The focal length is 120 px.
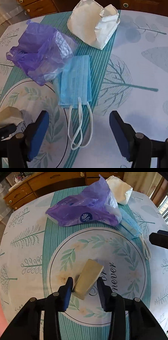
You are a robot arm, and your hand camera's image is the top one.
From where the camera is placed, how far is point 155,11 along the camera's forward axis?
513 millimetres

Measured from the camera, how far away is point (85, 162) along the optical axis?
0.134 m

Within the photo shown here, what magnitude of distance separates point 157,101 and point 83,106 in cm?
11.0

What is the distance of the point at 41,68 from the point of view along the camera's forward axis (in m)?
0.164

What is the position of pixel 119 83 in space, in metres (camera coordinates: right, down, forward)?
(0.052, -0.001, 0.164)

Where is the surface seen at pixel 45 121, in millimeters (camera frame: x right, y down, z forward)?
(-38, 38, 106)

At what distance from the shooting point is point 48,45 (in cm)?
15.9

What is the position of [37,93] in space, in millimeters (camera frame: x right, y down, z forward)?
(-86, 18, 200)

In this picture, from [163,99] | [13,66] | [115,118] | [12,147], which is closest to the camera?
[12,147]

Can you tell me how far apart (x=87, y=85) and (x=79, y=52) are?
0.237ft

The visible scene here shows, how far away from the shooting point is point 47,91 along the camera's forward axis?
0.640 ft

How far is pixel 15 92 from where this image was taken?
0.219 metres

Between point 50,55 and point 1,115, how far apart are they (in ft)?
0.433

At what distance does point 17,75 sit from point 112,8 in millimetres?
241

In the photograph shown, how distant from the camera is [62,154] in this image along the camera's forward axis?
5.80 inches

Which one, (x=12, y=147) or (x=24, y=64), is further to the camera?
(x=24, y=64)

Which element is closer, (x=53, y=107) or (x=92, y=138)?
(x=92, y=138)

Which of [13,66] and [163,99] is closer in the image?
[163,99]

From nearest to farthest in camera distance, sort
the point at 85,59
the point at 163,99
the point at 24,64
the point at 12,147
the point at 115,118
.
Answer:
the point at 12,147
the point at 115,118
the point at 163,99
the point at 24,64
the point at 85,59

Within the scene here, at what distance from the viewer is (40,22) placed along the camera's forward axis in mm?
298

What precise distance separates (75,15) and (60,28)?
93 millimetres

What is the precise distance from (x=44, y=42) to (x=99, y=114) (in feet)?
0.426

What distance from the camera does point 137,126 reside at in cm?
13.5
